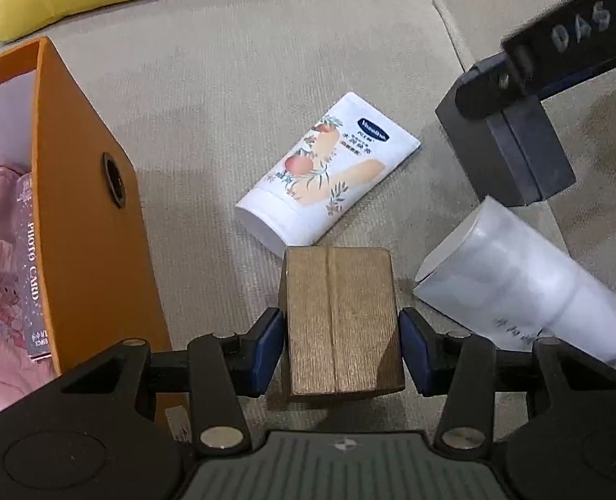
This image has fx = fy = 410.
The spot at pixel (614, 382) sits 6.4 centimeters from the camera.
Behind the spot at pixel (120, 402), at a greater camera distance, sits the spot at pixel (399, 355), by 5.8 centimeters.
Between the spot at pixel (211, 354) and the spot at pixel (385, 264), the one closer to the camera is the spot at pixel (211, 354).
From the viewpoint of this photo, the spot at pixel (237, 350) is 10.4 centimeters away.
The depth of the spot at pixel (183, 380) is 9.2 centimeters.
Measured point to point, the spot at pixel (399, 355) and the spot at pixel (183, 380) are 6.9 centimeters apart.
